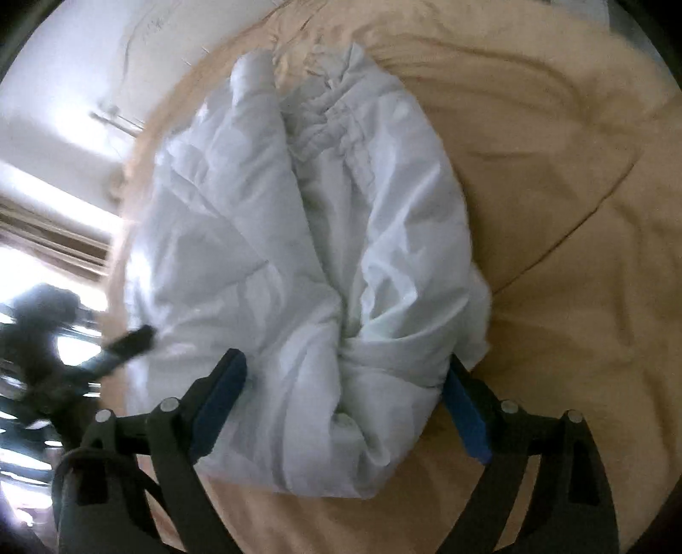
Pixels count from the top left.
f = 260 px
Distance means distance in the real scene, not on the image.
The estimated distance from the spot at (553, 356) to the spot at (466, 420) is 8 cm.
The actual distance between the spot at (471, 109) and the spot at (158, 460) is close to 25 cm.
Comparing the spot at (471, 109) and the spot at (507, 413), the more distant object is the spot at (471, 109).
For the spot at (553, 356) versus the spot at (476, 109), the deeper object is the spot at (476, 109).
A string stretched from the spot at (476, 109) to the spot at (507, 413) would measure 20 cm.
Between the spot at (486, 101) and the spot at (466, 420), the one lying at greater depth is the spot at (486, 101).
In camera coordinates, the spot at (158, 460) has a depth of 4 cm.
